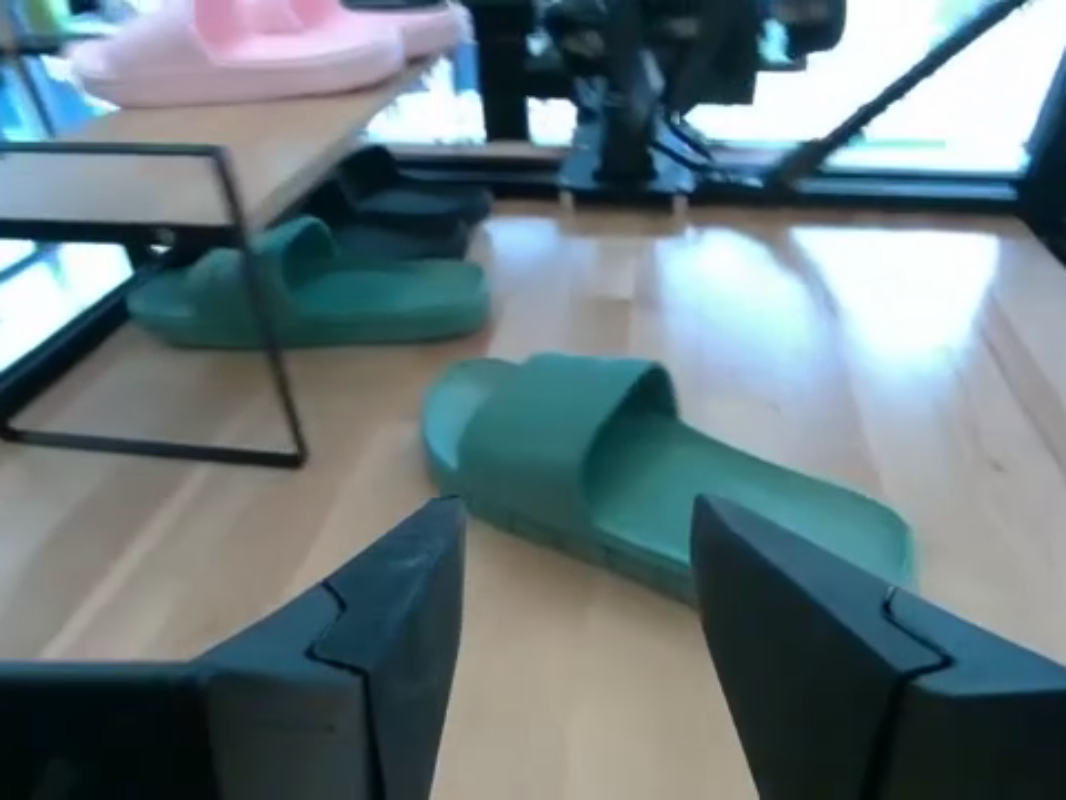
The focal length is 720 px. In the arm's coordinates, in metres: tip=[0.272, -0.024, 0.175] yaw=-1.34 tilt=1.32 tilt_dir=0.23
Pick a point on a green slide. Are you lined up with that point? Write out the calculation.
Green slide: at (574, 463)
Spot straight below the gripper: below the picture
Error right in the picture ≈ 0.022 m
Error up in the picture ≈ 0.173 m
Picture right, in the arm's axes = (cos(yaw), sin(yaw)) = (cos(-1.34), sin(-1.34)) = (0.229, -0.973)
Picture up, in the arm's axes = (-sin(yaw), cos(yaw)) = (0.973, 0.229)
Move = error right × picture right + error up × picture up = 0.022 × (0.229, -0.973) + 0.173 × (0.973, 0.229) = (0.173, 0.018) m
New position = tip + move = (0.272, -0.024) + (0.173, 0.018) = (0.445, -0.006) m
Distance to move = √(0.173² + 0.018²) = 0.174 m
Lined up (within 0.02 m)? 0.174 ≥ 0.02, so no
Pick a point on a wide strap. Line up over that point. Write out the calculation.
Wide strap: at (545, 414)
Spot straight below the gripper: below the picture
Error right in the picture ≈ 0.010 m
Error up in the picture ≈ 0.204 m
Picture right, in the arm's axes = (cos(yaw), sin(yaw)) = (cos(-1.34), sin(-1.34)) = (0.229, -0.973)
Picture up, in the arm's axes = (-sin(yaw), cos(yaw)) = (0.973, 0.229)
Move = error right × picture right + error up × picture up = 0.010 × (0.229, -0.973) + 0.204 × (0.973, 0.229) = (0.201, 0.037) m
New position = tip + move = (0.272, -0.024) + (0.201, 0.037) = (0.473, 0.013) m
Distance to move = √(0.201² + 0.037²) = 0.204 m
Lined up to begin with (within 0.02 m)? 0.204 ≥ 0.02, so no
